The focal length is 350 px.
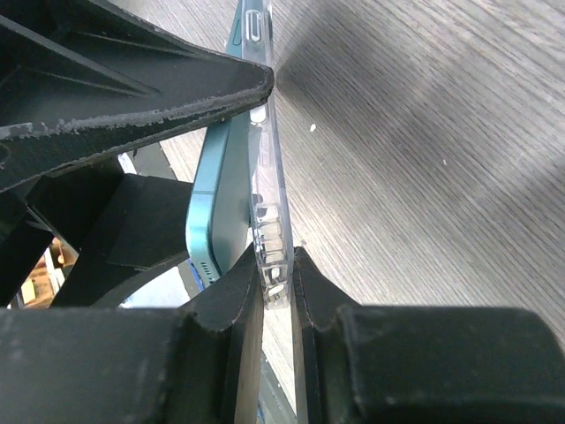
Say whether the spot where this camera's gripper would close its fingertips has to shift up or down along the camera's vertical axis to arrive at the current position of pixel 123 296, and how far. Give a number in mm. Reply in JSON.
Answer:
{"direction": "down", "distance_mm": 22}

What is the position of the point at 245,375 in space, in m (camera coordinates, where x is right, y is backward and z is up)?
(-0.007, -0.068, -0.032)

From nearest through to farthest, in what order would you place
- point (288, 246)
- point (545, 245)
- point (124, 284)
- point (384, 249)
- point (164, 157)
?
1. point (288, 246)
2. point (545, 245)
3. point (124, 284)
4. point (384, 249)
5. point (164, 157)

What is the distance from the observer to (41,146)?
8.7cm

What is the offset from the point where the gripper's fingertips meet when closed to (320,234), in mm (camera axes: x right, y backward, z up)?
(25, -66, 4)

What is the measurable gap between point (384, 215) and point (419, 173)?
29 millimetres

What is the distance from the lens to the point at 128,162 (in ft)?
1.704

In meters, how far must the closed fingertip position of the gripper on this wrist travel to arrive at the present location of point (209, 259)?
0.053

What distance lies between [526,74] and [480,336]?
121mm

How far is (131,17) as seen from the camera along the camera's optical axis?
0.111m

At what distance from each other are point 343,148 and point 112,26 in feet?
0.390

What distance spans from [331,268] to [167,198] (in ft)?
0.344

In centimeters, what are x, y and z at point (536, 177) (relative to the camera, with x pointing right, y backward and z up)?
(8.8, -12.0, 1.2)

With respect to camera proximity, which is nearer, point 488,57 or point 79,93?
point 79,93

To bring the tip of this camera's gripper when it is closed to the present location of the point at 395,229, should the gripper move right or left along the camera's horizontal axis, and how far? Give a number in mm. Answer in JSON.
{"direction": "right", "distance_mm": 58}

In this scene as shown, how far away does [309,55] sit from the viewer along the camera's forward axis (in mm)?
193

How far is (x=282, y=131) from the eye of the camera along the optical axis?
22.5cm

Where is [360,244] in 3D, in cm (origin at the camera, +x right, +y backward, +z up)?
(4.2, -19.1, -1.8)

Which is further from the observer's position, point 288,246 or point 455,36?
point 455,36

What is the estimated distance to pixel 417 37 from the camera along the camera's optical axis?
143mm

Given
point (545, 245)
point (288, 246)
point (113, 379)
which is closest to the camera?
point (113, 379)

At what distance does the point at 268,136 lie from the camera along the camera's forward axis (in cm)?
10.6

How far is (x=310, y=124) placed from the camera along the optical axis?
0.204 meters

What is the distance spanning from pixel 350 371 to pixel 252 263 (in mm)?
84

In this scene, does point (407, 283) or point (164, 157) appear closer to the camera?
point (407, 283)

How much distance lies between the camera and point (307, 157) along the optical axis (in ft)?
0.691
